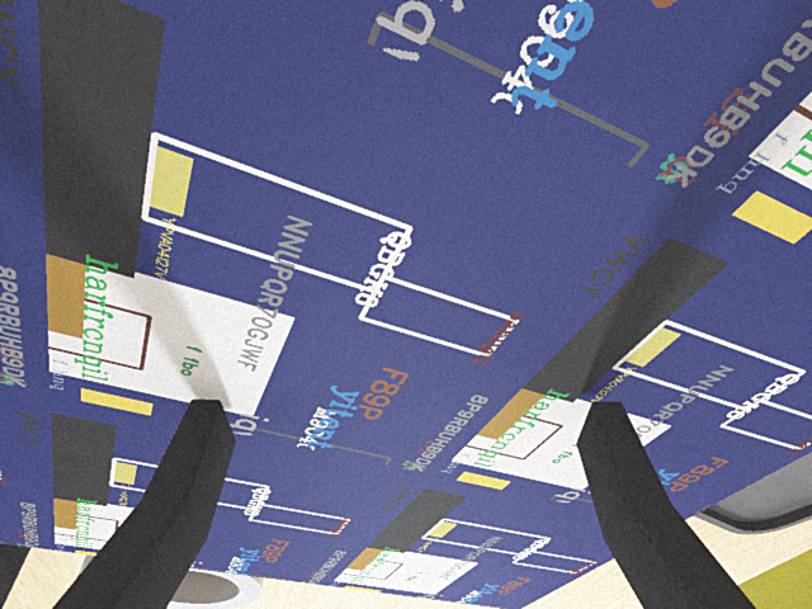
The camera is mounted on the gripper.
Which of the two, the box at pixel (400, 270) or the spot at pixel (810, 325), is closer to the fingers of the gripper?
Answer:
The box is the closer one.
Which of the two, the spot at pixel (631, 293) or the spot at pixel (684, 494), is closer to the fingers of the gripper?
Answer:
The spot at pixel (631, 293) is the closer one.
